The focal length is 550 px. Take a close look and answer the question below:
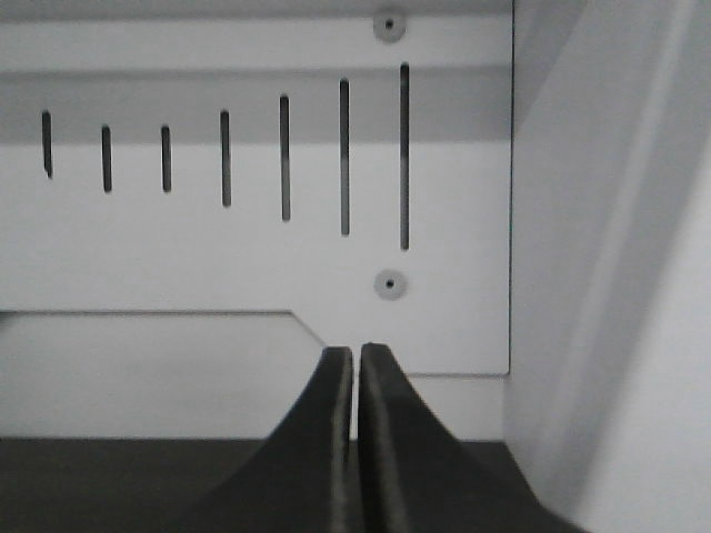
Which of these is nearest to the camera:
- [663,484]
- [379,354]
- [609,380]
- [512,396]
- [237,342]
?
[379,354]

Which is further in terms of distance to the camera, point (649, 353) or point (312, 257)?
point (312, 257)

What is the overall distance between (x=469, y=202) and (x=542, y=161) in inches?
7.04

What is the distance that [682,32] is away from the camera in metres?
0.426

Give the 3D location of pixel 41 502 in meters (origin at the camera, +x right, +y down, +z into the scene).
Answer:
(-0.450, 0.365, 0.802)

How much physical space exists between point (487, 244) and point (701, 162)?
512 millimetres

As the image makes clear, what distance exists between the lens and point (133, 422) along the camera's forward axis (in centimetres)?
98.8

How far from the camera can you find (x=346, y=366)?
0.348ft

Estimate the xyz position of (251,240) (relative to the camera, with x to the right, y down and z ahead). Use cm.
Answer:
(-17.4, -1.6, 93.6)

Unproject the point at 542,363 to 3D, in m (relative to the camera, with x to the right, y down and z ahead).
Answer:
(0.256, 0.155, 0.751)

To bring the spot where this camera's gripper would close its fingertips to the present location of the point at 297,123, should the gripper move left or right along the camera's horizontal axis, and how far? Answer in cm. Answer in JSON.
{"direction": "left", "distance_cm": 9.5}

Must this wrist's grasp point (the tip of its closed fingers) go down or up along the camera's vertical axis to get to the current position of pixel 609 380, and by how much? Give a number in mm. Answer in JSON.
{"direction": "down", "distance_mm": 102}

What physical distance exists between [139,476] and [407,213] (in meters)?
0.598

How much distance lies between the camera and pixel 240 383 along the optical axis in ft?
3.200

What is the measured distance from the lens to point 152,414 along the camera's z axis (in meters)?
0.986

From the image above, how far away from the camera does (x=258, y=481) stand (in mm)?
71

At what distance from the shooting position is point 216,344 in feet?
3.177

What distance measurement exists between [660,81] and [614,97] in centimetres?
7.6

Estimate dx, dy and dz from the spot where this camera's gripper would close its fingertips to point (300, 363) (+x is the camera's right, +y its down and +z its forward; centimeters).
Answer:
(-9.4, 17.1, 84.8)

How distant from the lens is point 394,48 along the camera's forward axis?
35.49 inches

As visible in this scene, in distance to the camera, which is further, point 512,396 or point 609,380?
point 512,396

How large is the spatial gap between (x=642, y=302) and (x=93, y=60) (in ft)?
2.897

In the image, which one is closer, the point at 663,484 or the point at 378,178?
the point at 663,484

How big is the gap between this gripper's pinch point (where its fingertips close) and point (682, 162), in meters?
0.424

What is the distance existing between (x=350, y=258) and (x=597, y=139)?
18.00 inches

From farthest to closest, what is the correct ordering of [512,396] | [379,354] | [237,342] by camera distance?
[237,342] → [512,396] → [379,354]

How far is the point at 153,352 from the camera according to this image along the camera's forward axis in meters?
0.973
